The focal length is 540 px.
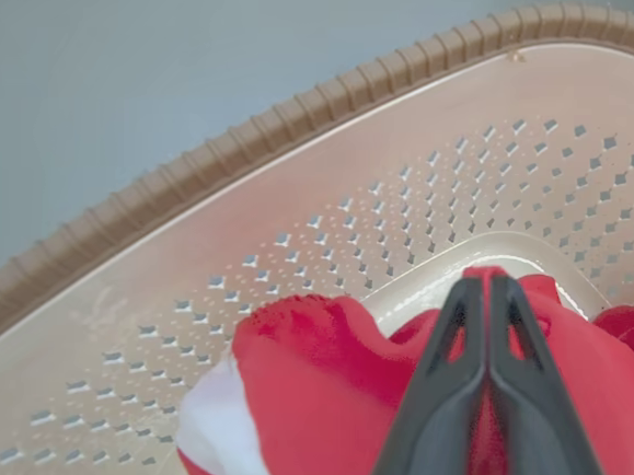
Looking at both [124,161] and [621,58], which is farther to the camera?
[124,161]

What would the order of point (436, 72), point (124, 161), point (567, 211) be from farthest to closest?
1. point (124, 161)
2. point (567, 211)
3. point (436, 72)

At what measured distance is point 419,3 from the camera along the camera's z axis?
1.155 feet

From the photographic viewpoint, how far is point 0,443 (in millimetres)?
164

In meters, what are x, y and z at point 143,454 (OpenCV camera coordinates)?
(-0.066, 0.085, 0.228)

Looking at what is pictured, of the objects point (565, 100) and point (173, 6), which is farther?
point (173, 6)

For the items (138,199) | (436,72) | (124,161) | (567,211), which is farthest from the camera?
(124,161)

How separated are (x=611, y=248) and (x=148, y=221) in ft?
0.646

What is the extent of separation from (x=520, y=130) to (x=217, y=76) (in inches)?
7.72

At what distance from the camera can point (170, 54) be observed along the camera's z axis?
0.343 m

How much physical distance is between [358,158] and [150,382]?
0.106m

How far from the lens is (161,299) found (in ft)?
0.573

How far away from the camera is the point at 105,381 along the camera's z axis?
0.607 feet

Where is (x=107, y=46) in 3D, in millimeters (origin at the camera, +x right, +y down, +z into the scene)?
(-114, -108, 346)

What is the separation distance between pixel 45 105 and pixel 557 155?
0.273m

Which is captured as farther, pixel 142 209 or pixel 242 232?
pixel 242 232

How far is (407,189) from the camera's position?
0.210 meters

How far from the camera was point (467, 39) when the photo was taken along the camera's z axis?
0.163m

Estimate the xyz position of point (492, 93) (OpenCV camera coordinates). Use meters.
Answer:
(0.062, -0.052, 0.184)

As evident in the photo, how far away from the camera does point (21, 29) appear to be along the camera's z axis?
1.155 feet

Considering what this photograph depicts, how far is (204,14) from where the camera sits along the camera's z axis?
35.2 cm

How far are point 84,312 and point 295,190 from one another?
65mm

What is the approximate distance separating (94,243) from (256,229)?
0.156ft
